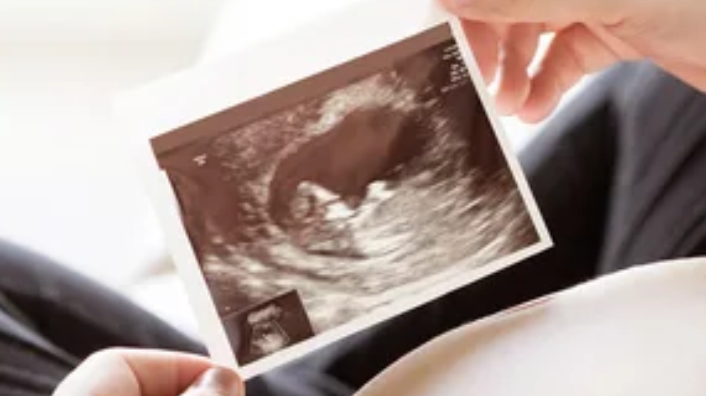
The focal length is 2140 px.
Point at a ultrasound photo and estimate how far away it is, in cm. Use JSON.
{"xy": [345, 194], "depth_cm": 62.3}
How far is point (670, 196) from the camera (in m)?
0.723
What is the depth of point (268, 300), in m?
0.618
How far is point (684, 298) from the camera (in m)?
0.602
